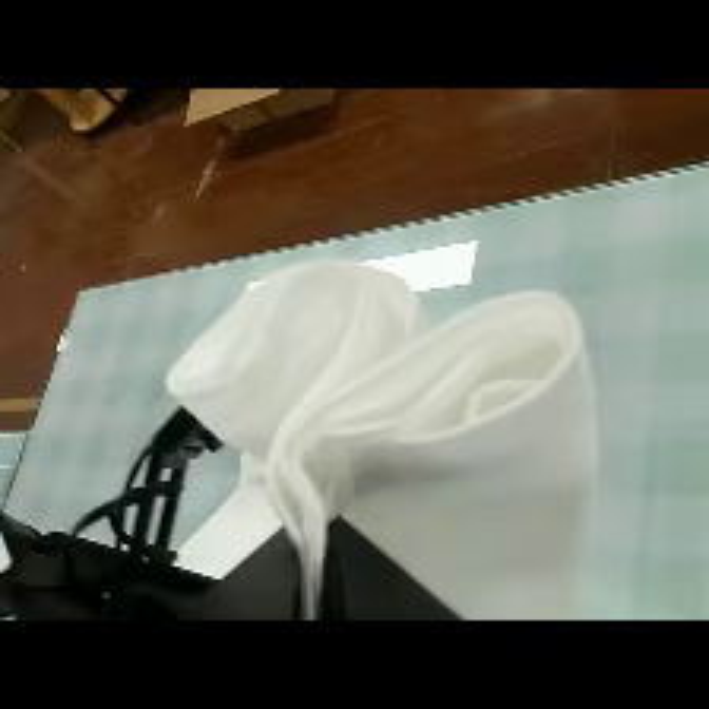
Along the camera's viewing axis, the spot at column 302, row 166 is 2064 mm out.
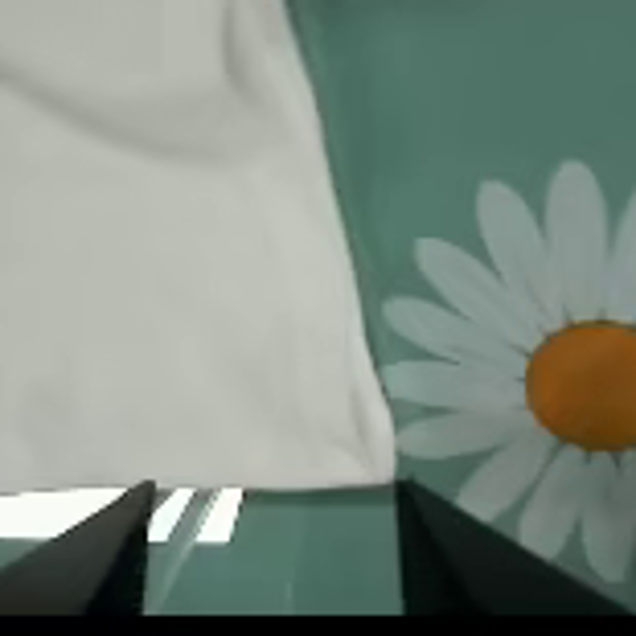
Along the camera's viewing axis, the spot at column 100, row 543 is 156 mm out.
